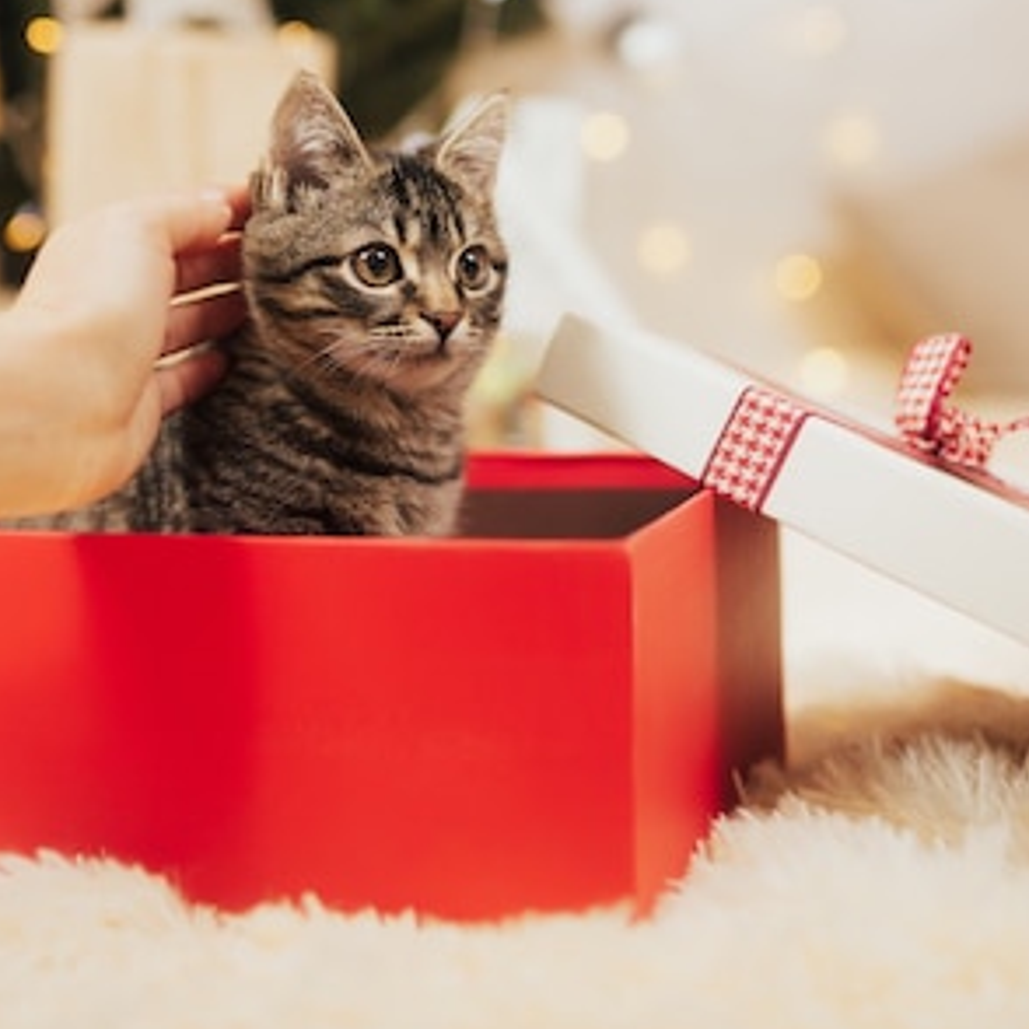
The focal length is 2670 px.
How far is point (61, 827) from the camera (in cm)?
71.1
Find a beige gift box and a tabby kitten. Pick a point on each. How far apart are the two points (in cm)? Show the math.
Beige gift box: pixel (166, 106), depth ≈ 117.0 cm
Tabby kitten: pixel (341, 341), depth ≈ 76.8 cm
Difference across the image ≈ 12.9 cm
Depth difference = 117.0 − 76.8 = 40.2 cm
Total distance = √(difference across the image² + depth difference²) = √(12.9² + 40.2²) = 42.2 cm
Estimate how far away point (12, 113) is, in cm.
132.2
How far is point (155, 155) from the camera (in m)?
1.178
